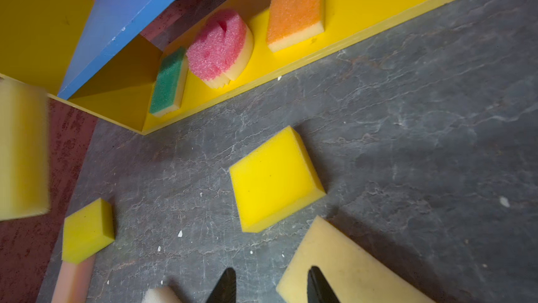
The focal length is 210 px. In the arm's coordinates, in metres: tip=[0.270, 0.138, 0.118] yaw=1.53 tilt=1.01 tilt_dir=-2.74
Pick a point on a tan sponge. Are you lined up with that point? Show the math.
Tan sponge: at (361, 286)
Spot straight below the gripper: (328, 270)
Error right in the image ≈ 0.021 m
Error up in the image ≈ -0.009 m
Image right, in the arm's axes = (cos(yaw), sin(yaw)) = (cos(1.53), sin(1.53)) = (0.041, 0.999)
Image up, in the arm's axes = (-sin(yaw), cos(yaw)) = (-0.999, 0.041)
Move = error right × image right + error up × image up = 0.021 × (0.041, 0.999) + (-0.009) × (-0.999, 0.041) = (0.010, 0.021) m
Target = tip + move = (0.270, 0.138) + (0.010, 0.021) = (0.280, 0.159) m
Distance to move = √(0.010² + 0.021²) = 0.023 m
Lined up (within 0.02 m)? 0.023 ≥ 0.02, so no
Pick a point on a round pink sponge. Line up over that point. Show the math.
Round pink sponge: at (214, 46)
Spot straight below the gripper: (328, 270)
Error right in the image ≈ -0.114 m
Error up in the image ≈ 0.255 m
Image right, in the arm's axes = (cos(yaw), sin(yaw)) = (cos(1.53), sin(1.53)) = (0.041, 0.999)
Image up, in the arm's axes = (-sin(yaw), cos(yaw)) = (-0.999, 0.041)
Move = error right × image right + error up × image up = -0.114 × (0.041, 0.999) + 0.255 × (-0.999, 0.041) = (-0.259, -0.103) m
Target = tip + move = (0.270, 0.138) + (-0.259, -0.103) = (0.011, 0.035) m
Distance to move = √((-0.259)² + (-0.103)²) = 0.279 m
Lined up before the move (within 0.02 m)? 0.279 ≥ 0.02, so no
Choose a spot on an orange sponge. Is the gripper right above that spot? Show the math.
Orange sponge: at (296, 7)
Spot straight below the gripper: (328, 270)
Error right in the image ≈ -0.001 m
Error up in the image ≈ 0.260 m
Image right, in the arm's axes = (cos(yaw), sin(yaw)) = (cos(1.53), sin(1.53)) = (0.041, 0.999)
Image up, in the arm's axes = (-sin(yaw), cos(yaw)) = (-0.999, 0.041)
Move = error right × image right + error up × image up = -0.001 × (0.041, 0.999) + 0.260 × (-0.999, 0.041) = (-0.260, 0.010) m
Target = tip + move = (0.270, 0.138) + (-0.260, 0.010) = (0.010, 0.148) m
Distance to move = √((-0.260)² + 0.010²) = 0.260 m
Lined up (within 0.02 m)? 0.260 ≥ 0.02, so no
